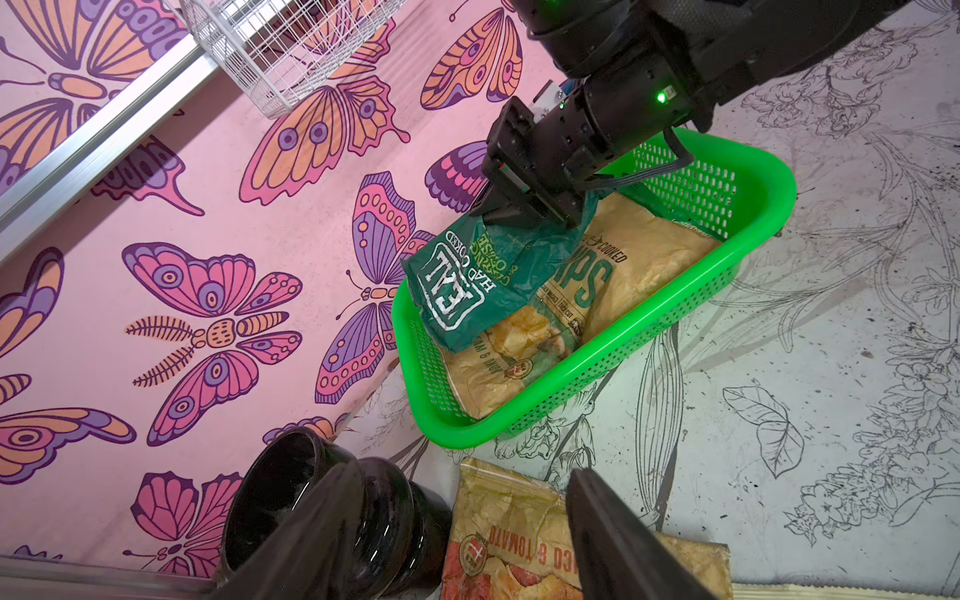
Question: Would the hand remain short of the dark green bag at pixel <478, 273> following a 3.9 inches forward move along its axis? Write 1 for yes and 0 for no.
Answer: 1

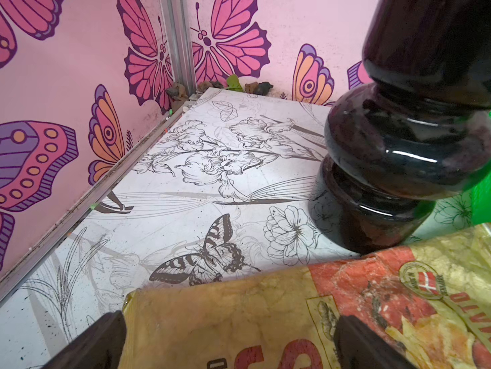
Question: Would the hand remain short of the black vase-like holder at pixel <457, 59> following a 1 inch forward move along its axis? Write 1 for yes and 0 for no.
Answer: 1

